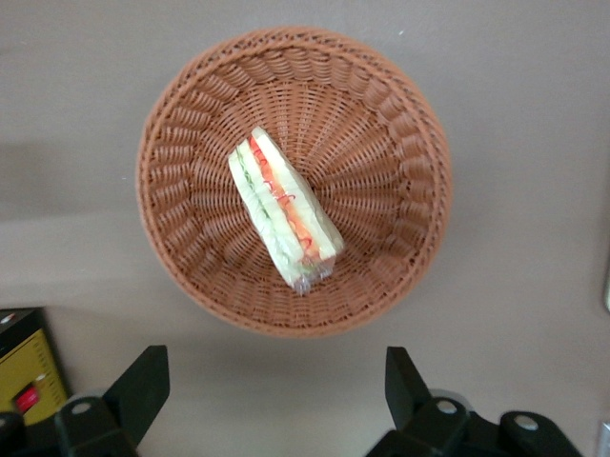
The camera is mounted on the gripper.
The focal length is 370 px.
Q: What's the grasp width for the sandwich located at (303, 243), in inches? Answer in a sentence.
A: From the image, the width of the sandwich located at (303, 243) is estimated at 2.3 in.
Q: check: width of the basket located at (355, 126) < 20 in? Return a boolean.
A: true
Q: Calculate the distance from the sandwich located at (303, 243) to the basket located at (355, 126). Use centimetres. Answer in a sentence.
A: The segment joining the sandwich located at (303, 243) and the basket located at (355, 126) has a length of 14.0 cm.
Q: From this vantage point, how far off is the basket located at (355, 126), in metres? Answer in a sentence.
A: Relative to the camera, the basket located at (355, 126) sits at a depth of 0.358 m.
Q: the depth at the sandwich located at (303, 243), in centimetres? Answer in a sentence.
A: The range from the camera to the sandwich located at (303, 243) is 29.1 cm.
